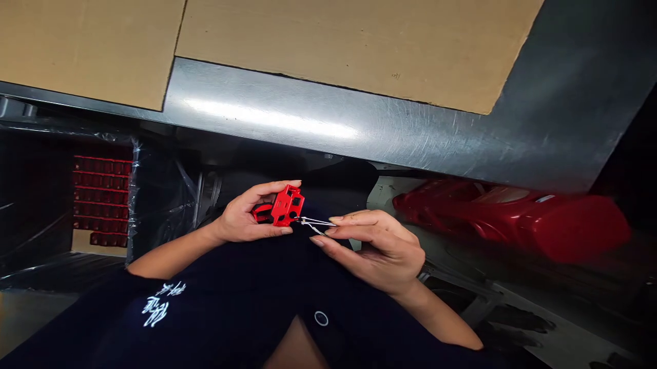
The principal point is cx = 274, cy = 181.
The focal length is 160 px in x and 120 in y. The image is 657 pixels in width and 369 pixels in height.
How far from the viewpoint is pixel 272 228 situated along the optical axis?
0.644 feet

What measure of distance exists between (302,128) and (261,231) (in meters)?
0.20

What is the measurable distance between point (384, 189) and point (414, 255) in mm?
1135

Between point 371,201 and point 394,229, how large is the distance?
3.577ft

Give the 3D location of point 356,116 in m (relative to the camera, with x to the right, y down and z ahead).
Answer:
(0.123, -0.130, 0.244)

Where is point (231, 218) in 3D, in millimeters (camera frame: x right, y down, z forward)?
(-54, 63, 203)

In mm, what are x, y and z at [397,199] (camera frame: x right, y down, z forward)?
(817, 161, 1078)

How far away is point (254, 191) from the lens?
193 mm

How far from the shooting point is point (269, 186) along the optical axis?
0.19 m

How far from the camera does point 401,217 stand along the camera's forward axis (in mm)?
1055

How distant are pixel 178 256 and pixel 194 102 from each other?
0.982 feet

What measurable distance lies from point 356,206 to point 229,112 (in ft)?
1.46

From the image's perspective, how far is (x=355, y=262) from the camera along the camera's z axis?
15.8cm

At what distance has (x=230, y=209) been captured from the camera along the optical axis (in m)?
0.20

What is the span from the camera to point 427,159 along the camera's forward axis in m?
0.26

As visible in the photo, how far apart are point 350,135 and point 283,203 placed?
178mm

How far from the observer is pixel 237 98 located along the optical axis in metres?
0.24

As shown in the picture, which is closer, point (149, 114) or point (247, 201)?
point (247, 201)

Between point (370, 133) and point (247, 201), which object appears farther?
point (370, 133)

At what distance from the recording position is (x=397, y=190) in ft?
3.67
